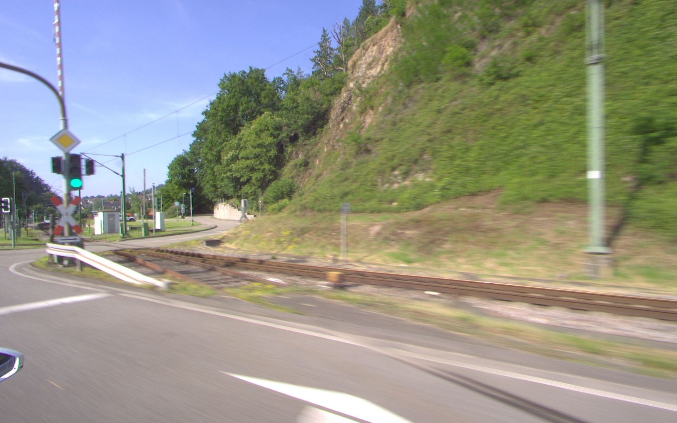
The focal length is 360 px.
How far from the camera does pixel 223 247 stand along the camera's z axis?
74.4 feet

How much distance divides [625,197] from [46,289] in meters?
16.4

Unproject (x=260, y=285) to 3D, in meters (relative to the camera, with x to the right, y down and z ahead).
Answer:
(-2.05, 1.86, 9.26)

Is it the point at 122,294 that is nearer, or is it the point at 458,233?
the point at 122,294

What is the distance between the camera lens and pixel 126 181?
32804mm

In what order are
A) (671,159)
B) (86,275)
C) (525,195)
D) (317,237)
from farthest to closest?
(317,237) > (525,195) > (671,159) > (86,275)

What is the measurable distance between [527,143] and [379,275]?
1054 cm

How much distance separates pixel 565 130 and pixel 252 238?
1755 centimetres

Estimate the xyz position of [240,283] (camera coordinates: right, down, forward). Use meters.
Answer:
(-2.70, 1.91, 9.76)

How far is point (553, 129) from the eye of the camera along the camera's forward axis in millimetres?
16028

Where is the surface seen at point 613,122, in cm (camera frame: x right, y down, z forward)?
(1084, -335, 1403)

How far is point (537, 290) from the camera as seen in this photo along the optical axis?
820 centimetres

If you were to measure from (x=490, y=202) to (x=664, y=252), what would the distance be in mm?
6470

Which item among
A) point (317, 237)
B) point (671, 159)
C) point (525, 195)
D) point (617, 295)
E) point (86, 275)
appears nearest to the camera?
point (617, 295)

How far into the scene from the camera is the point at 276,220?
23.5m

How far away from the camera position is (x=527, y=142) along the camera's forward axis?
16417 mm

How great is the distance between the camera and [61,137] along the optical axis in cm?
1165

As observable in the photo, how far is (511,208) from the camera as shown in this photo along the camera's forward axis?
13824 mm

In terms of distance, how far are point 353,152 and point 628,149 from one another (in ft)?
58.1

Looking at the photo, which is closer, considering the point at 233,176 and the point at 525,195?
the point at 525,195

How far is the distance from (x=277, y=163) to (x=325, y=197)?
129ft

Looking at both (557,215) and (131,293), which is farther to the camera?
(557,215)

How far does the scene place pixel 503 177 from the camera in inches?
619
